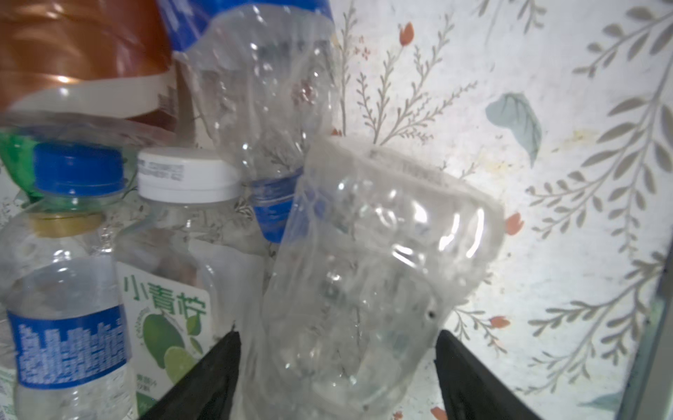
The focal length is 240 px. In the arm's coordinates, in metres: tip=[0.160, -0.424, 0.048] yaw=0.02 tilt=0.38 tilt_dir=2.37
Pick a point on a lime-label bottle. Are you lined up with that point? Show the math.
Lime-label bottle: pixel (171, 309)
Where the gripper would land: (353, 297)
Offset right in the picture: about -0.073 m
Offset up in the picture: about 0.007 m (measured in the arm's xy plane; from this camera angle, the point appears below the landing spot)
Picture right, in the arm's axes = (cos(yaw), sin(yaw)) = (cos(0.02), sin(0.02)) = (1.000, 0.020)
Picture up, in the arm's axes = (-sin(yaw), cos(yaw)) = (-0.020, 1.000)
Move = offset right * picture right + offset up * picture up = -0.073 * (1.000, 0.020) + 0.007 * (-0.020, 1.000) = (-0.073, 0.006) m
New position = tip + move = (0.160, -0.424) + (-0.073, 0.006) = (0.087, -0.418) m
Length of the move = sqrt((-0.073)^2 + 0.006^2) = 0.073 m
Lined up (within 0.02 m)? 0.073 >= 0.02, so no
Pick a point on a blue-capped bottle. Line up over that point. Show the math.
Blue-capped bottle: pixel (69, 327)
Where the gripper would land: (353, 297)
Offset right in the picture: about -0.130 m
Offset up in the picture: about -0.007 m
Picture right, in the arm's axes = (cos(yaw), sin(yaw)) = (cos(0.02), sin(0.02)) = (1.000, 0.020)
Picture up, in the arm's axes = (-sin(yaw), cos(yaw)) = (-0.020, 1.000)
Move = offset right * picture right + offset up * picture up = -0.130 * (1.000, 0.020) + (-0.007) * (-0.020, 1.000) = (-0.130, -0.010) m
New position = tip + move = (0.160, -0.424) + (-0.130, -0.010) = (0.030, -0.434) m
Length of the move = sqrt((-0.130)^2 + (-0.010)^2) = 0.130 m
Lined up already (within 0.02 m)? 0.130 >= 0.02, so no
